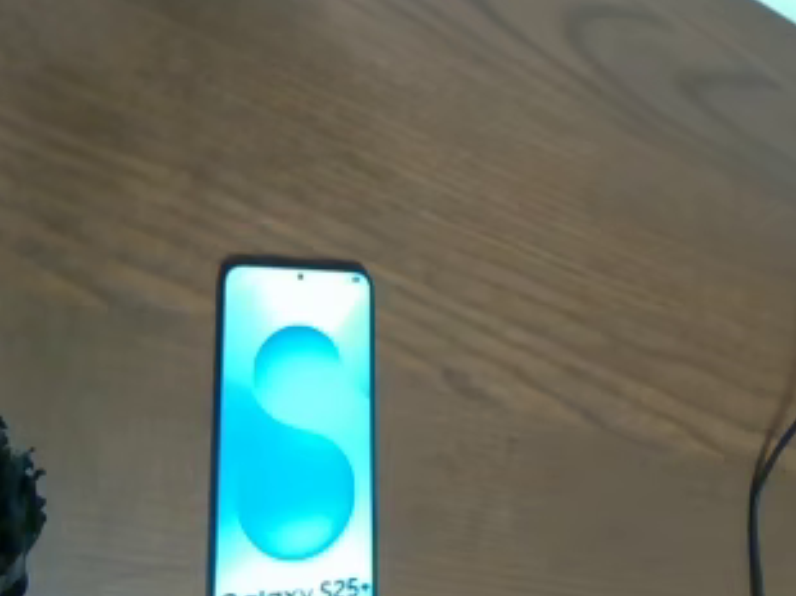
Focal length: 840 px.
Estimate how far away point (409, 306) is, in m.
0.429
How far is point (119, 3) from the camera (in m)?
0.388
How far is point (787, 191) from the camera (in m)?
0.614
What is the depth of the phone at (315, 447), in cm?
39.1
